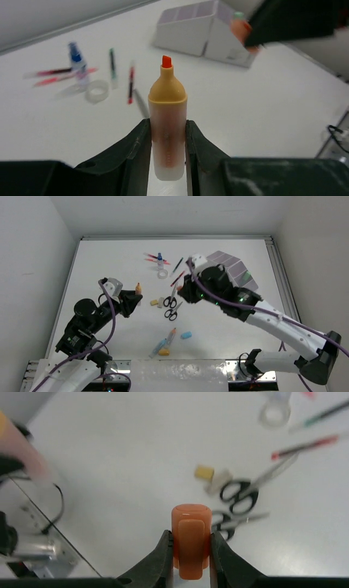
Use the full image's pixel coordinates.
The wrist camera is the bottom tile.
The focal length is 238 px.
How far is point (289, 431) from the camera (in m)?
0.434
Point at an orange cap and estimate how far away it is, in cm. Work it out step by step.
Location: (192, 546)
Edge pixels: (192, 504), (192, 579)
Size in the image = 579 - 504 = 75 px
Real size ≈ 4.6 cm
Distance = focal length × real size / size in the image = 238 × 4.6 / 75 = 14.6 cm
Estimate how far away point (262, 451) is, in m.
0.436
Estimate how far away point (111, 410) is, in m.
0.537
